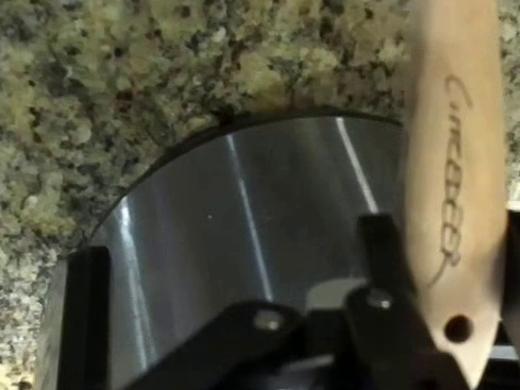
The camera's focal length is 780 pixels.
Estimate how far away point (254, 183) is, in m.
0.315
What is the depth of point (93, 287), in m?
0.313
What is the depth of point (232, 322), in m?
0.120
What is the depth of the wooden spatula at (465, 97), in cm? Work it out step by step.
True span ≈ 1.9 cm
Edge pixels: (409, 97), (501, 97)
Span in pixels = 501 - 409 = 92 px
Depth = focal length * true span / span in pixels = 780 * 1.9 / 92 = 16.1 cm
